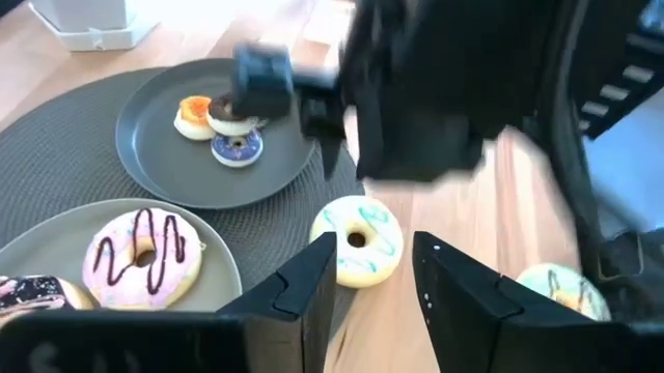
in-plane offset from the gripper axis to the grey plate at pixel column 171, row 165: Left: 17.2 centimetres and down: 3.3 centimetres
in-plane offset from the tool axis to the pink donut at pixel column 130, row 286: Left: 16.1 centimetres and down: 9.4 centimetres
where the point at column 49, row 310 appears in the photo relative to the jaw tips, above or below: Below
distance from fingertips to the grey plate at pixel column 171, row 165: 28.2 centimetres
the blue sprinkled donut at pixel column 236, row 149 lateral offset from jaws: Left: 10.7 centimetres
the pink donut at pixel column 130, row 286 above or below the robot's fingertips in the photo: Below
